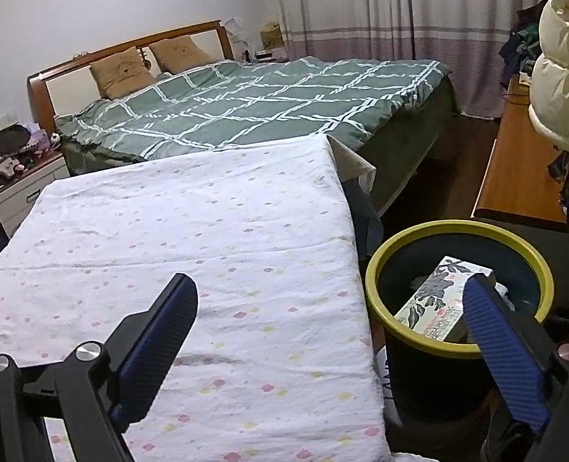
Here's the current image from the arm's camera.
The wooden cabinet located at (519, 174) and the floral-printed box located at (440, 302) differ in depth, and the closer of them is the floral-printed box.
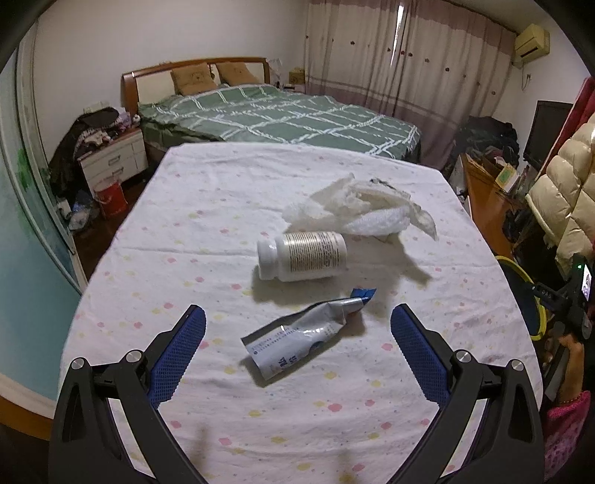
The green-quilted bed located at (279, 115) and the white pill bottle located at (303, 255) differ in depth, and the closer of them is the white pill bottle.
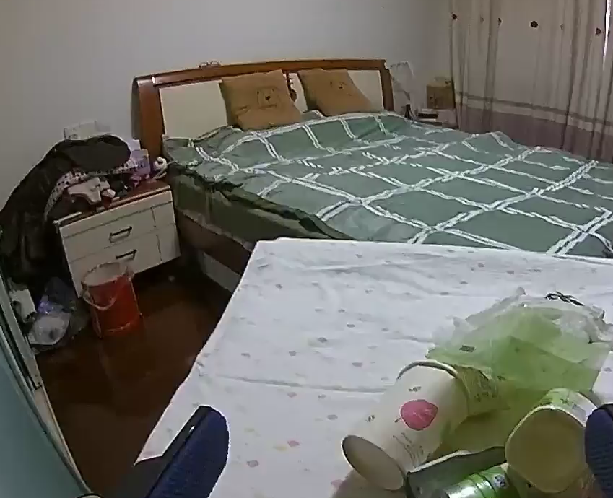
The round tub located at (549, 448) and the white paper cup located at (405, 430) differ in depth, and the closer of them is the round tub.
